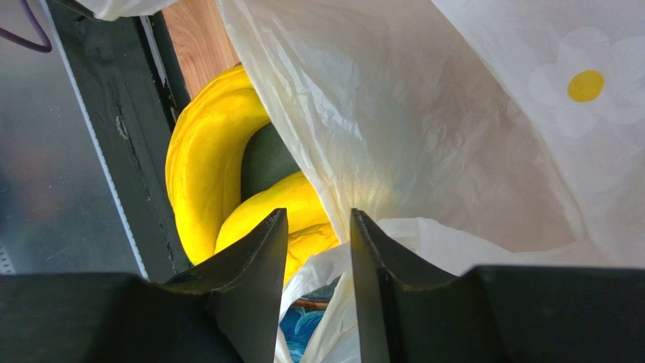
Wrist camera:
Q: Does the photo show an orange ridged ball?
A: no
Q: Point to the bag.
A: [424, 136]
Q: In the actual world, point [493, 244] is how far from point [118, 301]? In cm, please.
A: 22.6
